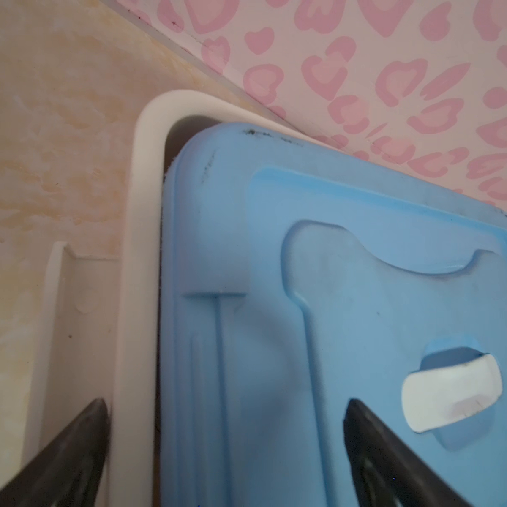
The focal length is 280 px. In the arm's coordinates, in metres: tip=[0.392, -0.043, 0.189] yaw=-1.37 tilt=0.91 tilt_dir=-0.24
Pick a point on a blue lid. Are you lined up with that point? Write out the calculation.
Blue lid: pixel (342, 277)
Going straight down, the gripper lands at: (221, 416)
Offset right in the image: about 0.061 m
Offset up in the image: about 0.050 m
Image right, in the arm's axes = (cos(yaw), sin(yaw)) = (cos(-1.37), sin(-1.37)) = (0.199, -0.980)
Image up, in the arm's axes = (-sin(yaw), cos(yaw)) = (0.980, 0.199)
Move = offset right * image right + offset up * image up = 0.061 * (0.199, -0.980) + 0.050 * (0.980, 0.199) = (0.061, -0.050) m
New position = tip + move = (0.392, -0.043) + (0.061, -0.050) = (0.453, -0.093) m
Distance to move = sqrt(0.061^2 + (-0.050)^2) = 0.079 m
Lined up (within 0.02 m)? 0.079 >= 0.02, so no
